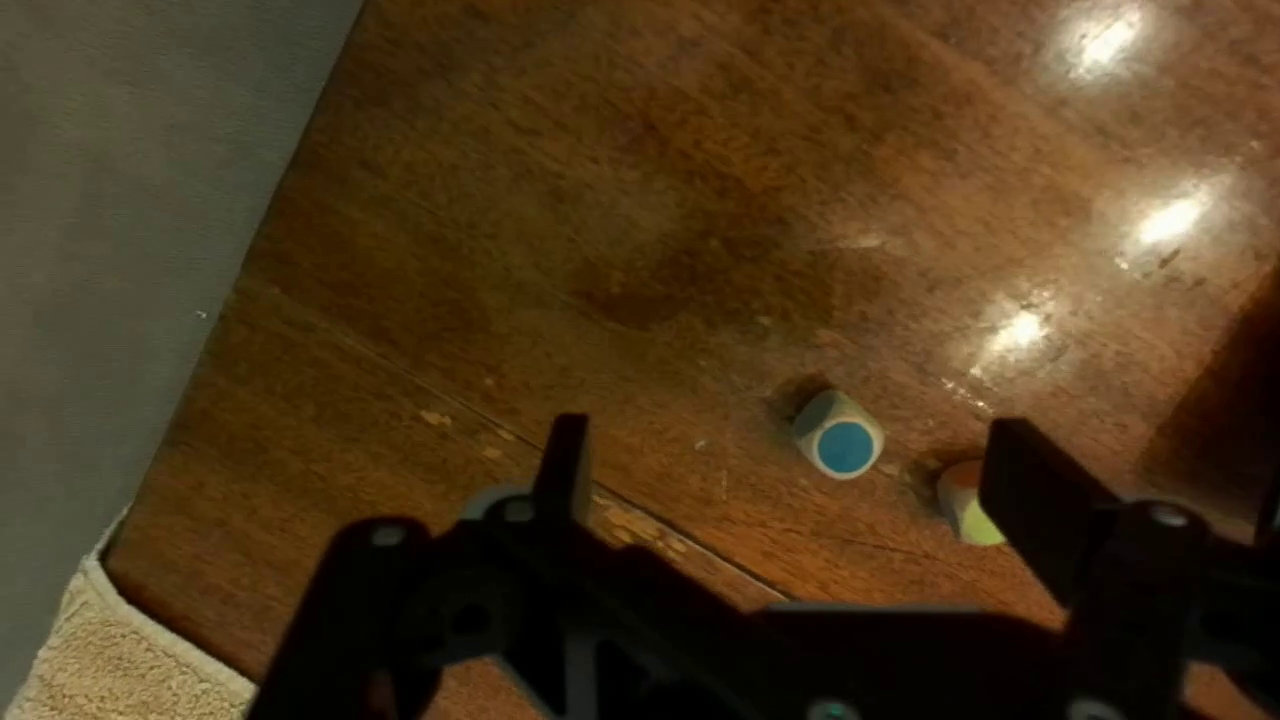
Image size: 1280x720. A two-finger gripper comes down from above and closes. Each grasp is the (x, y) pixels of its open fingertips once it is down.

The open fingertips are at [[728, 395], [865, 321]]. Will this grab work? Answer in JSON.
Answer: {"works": false, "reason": "misses"}

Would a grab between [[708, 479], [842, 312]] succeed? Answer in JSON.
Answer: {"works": false, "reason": "slips"}

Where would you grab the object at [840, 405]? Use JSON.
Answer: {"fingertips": [[765, 459], [901, 392]]}

